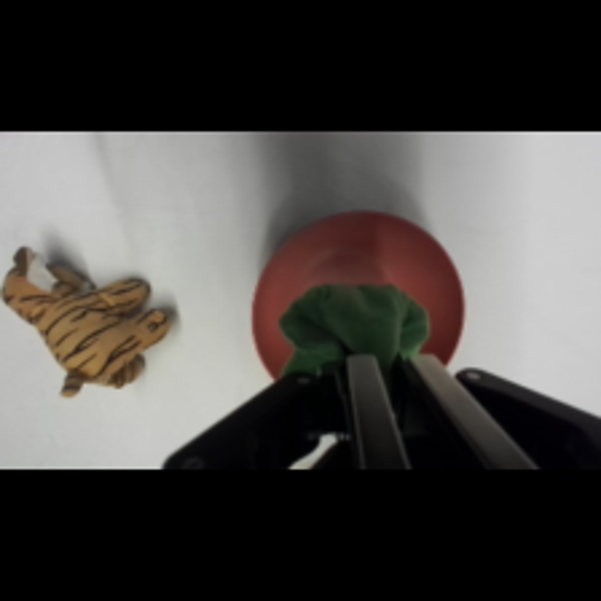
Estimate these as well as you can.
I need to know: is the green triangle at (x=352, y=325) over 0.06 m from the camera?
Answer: yes
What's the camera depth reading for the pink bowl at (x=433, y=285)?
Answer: 0.287 m
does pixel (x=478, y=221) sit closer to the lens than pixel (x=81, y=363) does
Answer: no
